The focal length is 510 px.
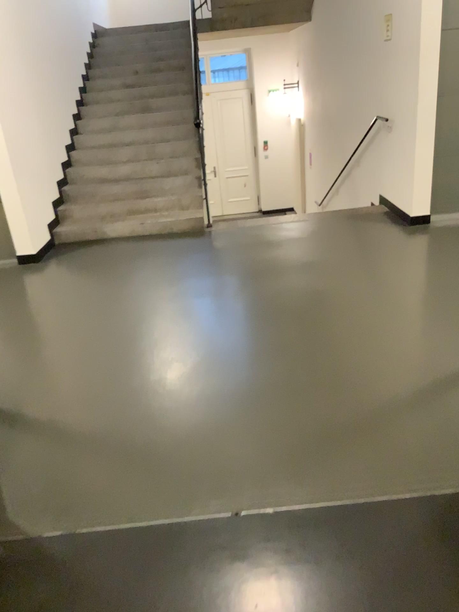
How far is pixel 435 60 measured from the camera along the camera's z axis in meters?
4.21

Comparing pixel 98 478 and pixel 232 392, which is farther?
pixel 232 392

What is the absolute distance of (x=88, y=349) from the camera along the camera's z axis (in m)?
3.10

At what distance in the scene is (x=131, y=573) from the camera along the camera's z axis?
164 cm

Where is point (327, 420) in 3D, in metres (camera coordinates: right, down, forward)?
(0.44, 0.54, 2.27)

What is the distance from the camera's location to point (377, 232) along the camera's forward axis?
4.68 meters

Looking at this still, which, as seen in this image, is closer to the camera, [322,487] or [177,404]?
[322,487]

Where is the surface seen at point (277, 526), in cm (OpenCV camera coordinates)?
(17, 79, 177)

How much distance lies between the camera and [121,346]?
122 inches

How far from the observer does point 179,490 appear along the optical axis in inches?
77.8

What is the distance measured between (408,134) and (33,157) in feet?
11.4

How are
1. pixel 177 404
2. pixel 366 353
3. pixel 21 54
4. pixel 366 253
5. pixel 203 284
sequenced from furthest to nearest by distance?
pixel 21 54 → pixel 366 253 → pixel 203 284 → pixel 366 353 → pixel 177 404

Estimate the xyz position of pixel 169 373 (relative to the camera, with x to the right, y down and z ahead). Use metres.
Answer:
(-0.32, 0.40, 2.79)

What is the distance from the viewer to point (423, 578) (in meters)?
1.52

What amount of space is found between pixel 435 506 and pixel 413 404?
614mm

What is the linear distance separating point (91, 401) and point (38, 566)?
97 centimetres

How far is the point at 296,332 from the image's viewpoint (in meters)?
3.07

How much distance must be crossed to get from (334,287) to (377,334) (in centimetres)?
74

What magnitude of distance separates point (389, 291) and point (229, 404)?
5.11ft

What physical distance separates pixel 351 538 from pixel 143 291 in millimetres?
2554

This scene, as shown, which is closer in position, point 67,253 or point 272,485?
point 272,485

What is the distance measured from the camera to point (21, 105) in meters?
4.50

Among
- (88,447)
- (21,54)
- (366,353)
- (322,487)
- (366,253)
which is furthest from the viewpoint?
(21,54)
